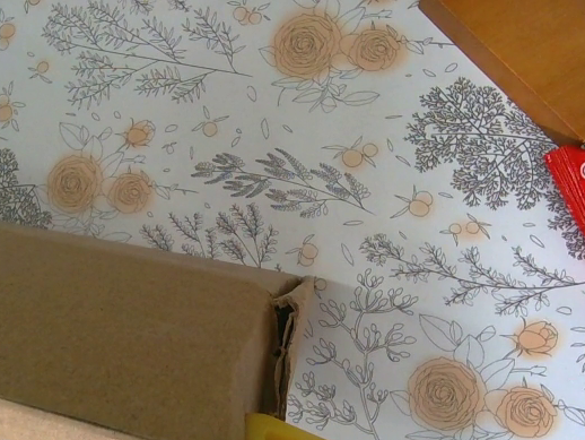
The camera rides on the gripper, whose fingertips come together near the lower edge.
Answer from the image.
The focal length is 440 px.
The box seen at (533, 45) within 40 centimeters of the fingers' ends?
yes
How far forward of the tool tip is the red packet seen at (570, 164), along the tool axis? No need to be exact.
15 centimeters
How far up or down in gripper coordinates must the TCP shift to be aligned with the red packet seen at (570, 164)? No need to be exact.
up by 3 centimeters
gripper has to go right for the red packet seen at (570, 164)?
yes
